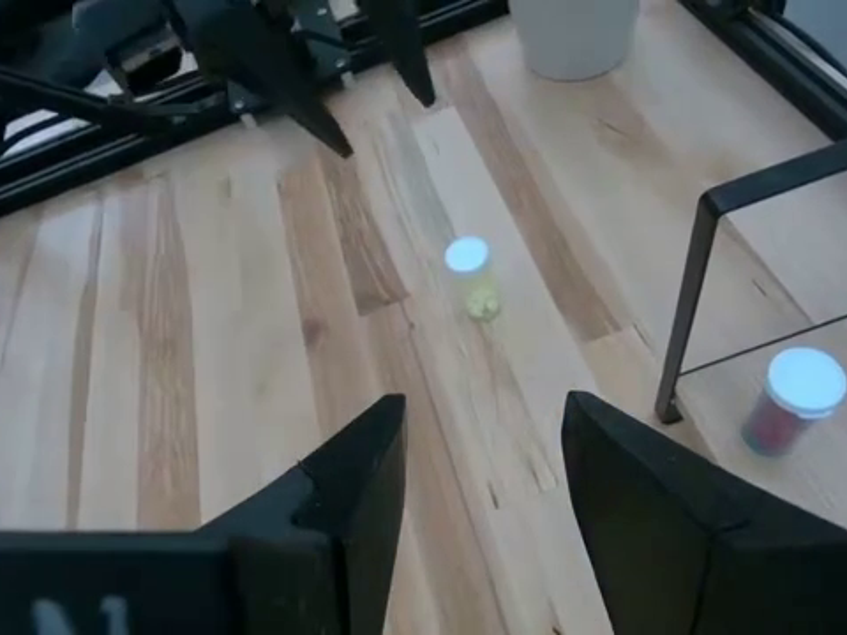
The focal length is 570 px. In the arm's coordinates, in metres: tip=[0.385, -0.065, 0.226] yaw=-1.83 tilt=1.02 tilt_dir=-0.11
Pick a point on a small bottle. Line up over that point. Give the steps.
Small bottle: at (807, 381)
Where the gripper would land: (563, 621)
Error right in the picture ≈ 0.106 m
Error up in the picture ≈ 0.060 m
Picture right, in the arm's axes = (cos(yaw), sin(yaw)) = (cos(-1.83), sin(-1.83)) = (-0.256, -0.967)
Picture up, in the arm's axes = (-sin(yaw), cos(yaw)) = (0.967, -0.256)
Move = error right × picture right + error up × picture up = 0.106 × (-0.256, -0.967) + 0.060 × (0.967, -0.256) = (0.031, -0.118) m
New position = tip + move = (0.385, -0.065) + (0.031, -0.118) = (0.416, -0.183) m
Length of the move = √(0.031² + (-0.118)²) = 0.122 m
Lined up before moving (within 0.02 m)? 0.122 ≥ 0.02, so no
